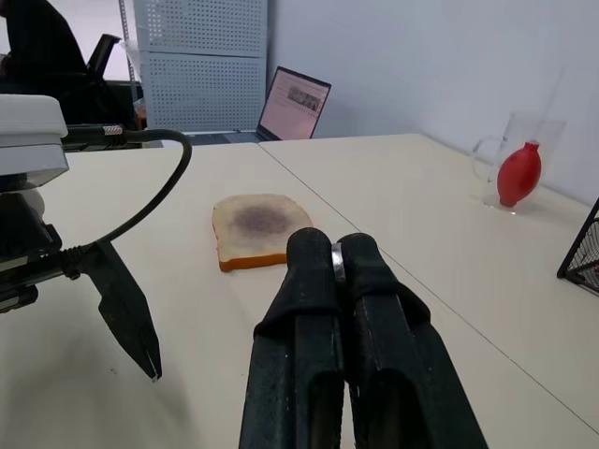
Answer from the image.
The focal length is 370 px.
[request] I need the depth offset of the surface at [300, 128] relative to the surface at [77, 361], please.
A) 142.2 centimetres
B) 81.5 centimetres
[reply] B
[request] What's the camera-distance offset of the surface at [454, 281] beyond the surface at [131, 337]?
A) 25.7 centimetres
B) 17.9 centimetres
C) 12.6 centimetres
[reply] B
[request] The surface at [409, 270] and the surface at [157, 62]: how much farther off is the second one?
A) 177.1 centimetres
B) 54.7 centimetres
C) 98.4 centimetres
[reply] C
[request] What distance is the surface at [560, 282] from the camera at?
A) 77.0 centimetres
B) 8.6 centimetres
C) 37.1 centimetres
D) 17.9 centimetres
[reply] C
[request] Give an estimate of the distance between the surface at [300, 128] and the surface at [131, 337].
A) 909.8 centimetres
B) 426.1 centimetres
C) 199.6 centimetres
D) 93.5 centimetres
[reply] D
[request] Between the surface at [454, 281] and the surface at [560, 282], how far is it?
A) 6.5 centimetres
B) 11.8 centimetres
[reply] B
